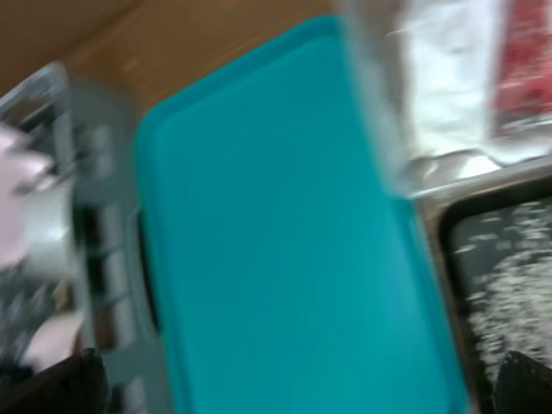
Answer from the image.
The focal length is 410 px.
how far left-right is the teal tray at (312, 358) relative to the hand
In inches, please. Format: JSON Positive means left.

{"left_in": -0.4}

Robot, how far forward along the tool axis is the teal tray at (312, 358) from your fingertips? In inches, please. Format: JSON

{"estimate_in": 9.0}

